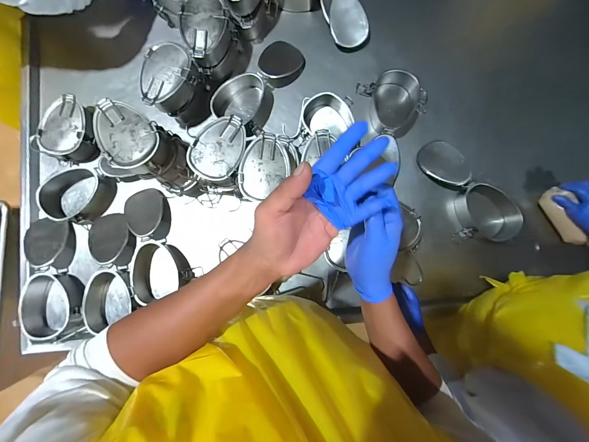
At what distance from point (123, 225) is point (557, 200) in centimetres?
115.4

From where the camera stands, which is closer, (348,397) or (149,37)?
(348,397)

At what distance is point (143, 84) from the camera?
680 mm

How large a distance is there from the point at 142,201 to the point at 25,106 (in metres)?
0.445

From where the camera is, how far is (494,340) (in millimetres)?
536

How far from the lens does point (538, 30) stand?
1.072 meters

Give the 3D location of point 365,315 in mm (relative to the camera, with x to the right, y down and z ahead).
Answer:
(108, 143, 419)

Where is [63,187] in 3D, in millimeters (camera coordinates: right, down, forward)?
(-629, -92, 749)

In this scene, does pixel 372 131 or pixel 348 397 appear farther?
pixel 372 131

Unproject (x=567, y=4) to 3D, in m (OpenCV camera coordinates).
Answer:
(0.958, -0.758, 0.965)

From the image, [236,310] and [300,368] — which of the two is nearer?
[300,368]

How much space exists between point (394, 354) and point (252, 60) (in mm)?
834

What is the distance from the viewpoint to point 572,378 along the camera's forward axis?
37.5cm

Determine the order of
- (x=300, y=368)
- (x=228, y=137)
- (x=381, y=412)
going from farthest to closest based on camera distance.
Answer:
(x=228, y=137)
(x=300, y=368)
(x=381, y=412)

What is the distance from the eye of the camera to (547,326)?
1.456 ft

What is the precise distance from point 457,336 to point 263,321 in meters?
0.538

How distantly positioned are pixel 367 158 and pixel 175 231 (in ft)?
2.091

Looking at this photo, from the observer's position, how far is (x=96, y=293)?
0.740 meters

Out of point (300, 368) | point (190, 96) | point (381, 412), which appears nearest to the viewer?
point (381, 412)

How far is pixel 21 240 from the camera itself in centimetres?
75.2

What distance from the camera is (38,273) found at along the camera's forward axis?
71.4 cm

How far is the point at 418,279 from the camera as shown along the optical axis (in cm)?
74.4

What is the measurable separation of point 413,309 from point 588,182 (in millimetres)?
508
